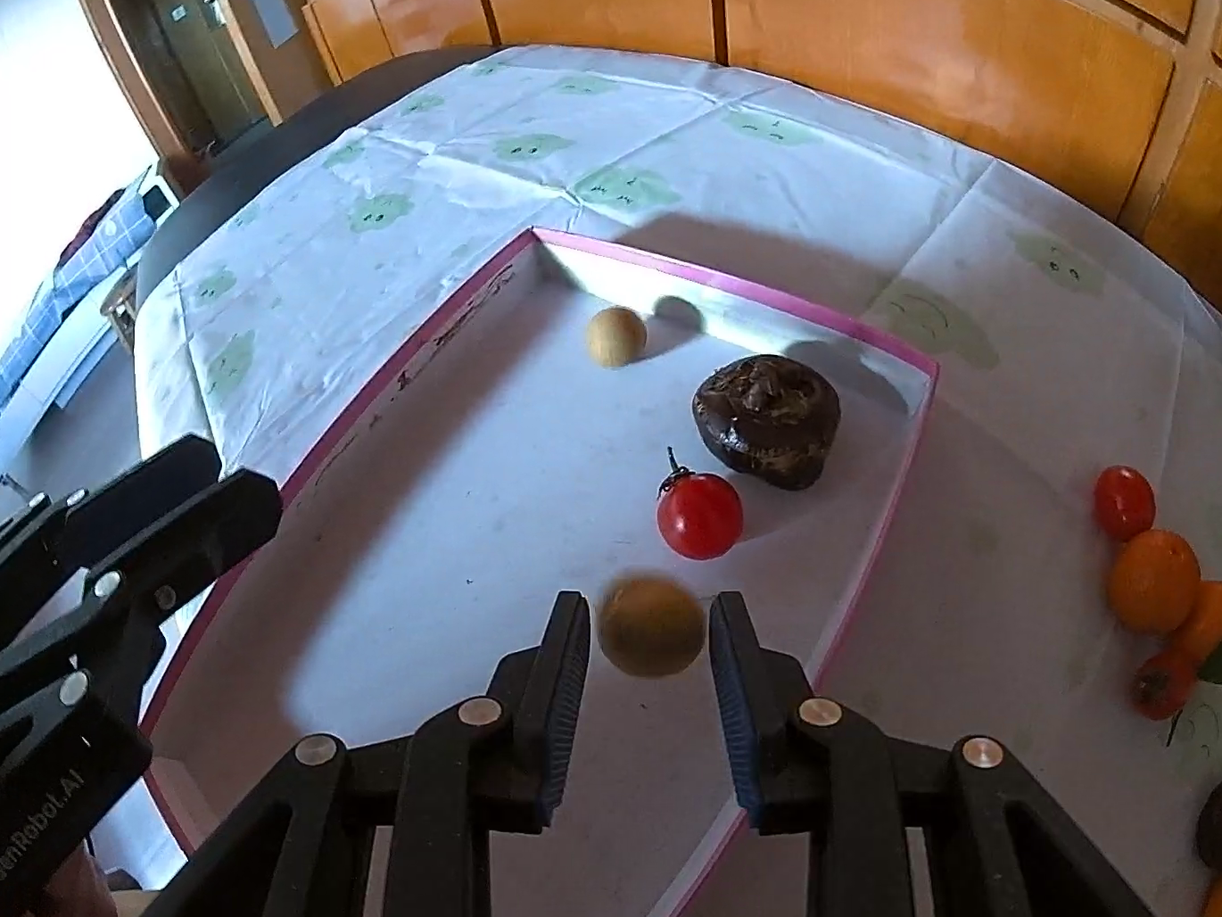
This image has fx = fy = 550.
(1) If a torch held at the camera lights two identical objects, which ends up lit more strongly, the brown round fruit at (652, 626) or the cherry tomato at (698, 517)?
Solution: the brown round fruit
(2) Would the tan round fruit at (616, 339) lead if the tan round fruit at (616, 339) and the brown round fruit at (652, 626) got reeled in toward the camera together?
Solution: no
